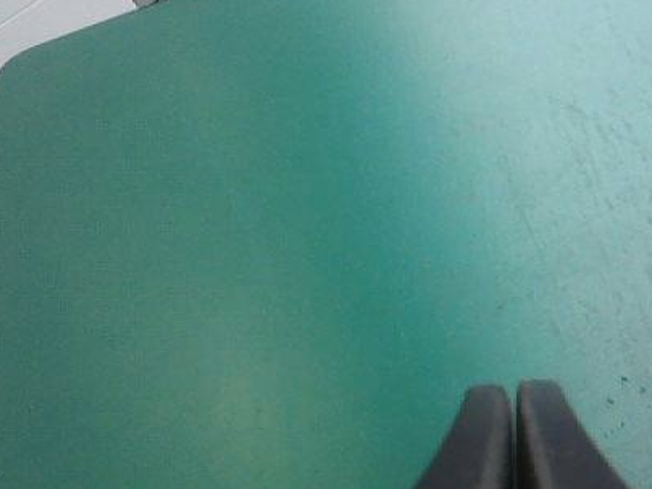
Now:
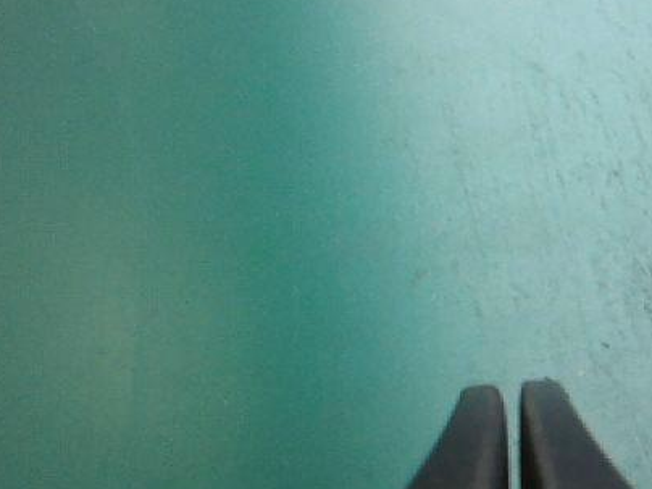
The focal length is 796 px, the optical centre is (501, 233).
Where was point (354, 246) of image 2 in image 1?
[443, 290]
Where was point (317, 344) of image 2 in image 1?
[426, 377]
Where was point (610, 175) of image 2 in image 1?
out of view
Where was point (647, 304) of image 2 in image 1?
out of view
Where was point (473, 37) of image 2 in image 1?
[515, 91]
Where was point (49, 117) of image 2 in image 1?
[181, 222]
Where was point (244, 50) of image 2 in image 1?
[326, 138]
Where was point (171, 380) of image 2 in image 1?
[316, 423]
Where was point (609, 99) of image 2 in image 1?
[641, 125]
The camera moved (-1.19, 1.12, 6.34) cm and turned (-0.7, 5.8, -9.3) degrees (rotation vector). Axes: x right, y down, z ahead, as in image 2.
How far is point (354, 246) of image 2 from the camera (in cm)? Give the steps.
Match in image 1: (443, 290)
Lens distortion: small
Without the rotation = (443, 290) rotated by (0.7, -5.8, 9.3) degrees = (354, 264)
Shift in y = 264 − 246 = 18 px
Pixels from centre = 264 − 233 = 31 px
Depth = (focal length × move down − pixels from centre × move ahead) / shift = (796 × 1.12 − 31 × 6.34) / 18 = (891.52 − 196.54) / 18 = 694.98 / 18 = 38.6 cm
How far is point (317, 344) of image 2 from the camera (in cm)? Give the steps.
Match in image 1: (426, 377)
Lens distortion: small
Without the rotation = (426, 377) rotated by (0.7, -5.8, 9.3) degrees = (322, 348)
Shift in x = 322 − 317 = 5 px, too small to triangulate
Estimated depth ≈ 35.5 cm
